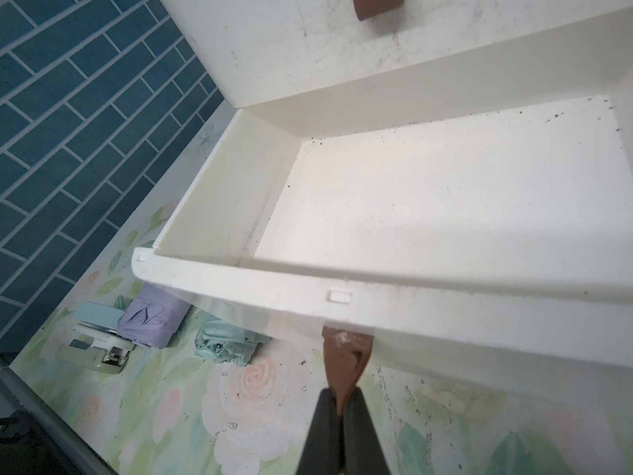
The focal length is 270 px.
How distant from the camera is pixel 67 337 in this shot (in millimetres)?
413

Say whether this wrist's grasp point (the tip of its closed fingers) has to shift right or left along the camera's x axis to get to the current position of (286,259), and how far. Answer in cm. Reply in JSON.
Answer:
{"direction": "left", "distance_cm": 2.7}

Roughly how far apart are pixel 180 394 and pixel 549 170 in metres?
0.34

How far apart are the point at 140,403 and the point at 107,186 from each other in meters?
0.47

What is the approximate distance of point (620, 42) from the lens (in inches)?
4.19

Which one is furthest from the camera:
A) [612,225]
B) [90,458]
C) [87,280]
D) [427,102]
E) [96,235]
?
[96,235]

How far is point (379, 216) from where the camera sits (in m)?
0.16

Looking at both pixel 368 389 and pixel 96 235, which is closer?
pixel 368 389

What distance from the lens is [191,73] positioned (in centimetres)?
73.4

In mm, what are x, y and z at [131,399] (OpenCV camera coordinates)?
(-199, 164, 298)

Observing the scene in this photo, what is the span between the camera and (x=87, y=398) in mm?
328

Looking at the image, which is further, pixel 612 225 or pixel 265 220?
pixel 265 220

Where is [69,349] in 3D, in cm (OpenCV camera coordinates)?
(-30.2, 12.9, 34.6)

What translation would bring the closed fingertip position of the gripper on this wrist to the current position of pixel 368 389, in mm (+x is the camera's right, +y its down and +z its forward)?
(34, 56, 109)

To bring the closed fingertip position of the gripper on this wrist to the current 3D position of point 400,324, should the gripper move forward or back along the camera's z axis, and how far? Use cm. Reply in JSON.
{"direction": "back", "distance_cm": 2.1}

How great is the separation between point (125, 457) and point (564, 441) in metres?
0.36

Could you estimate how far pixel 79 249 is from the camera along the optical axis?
0.56 metres

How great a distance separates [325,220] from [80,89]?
63.6 cm

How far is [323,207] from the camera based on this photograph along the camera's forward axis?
190 millimetres

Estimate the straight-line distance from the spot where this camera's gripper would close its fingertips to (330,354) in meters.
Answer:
0.02

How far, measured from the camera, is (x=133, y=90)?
62.6cm

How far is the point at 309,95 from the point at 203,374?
0.26 metres

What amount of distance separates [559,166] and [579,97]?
4.2cm

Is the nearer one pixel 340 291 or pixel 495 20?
pixel 340 291

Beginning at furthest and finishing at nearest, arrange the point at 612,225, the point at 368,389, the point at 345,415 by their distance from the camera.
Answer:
1. the point at 368,389
2. the point at 612,225
3. the point at 345,415

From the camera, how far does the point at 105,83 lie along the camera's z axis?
0.58 metres

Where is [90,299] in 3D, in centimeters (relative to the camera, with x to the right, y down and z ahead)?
(-35.9, 9.3, 44.9)
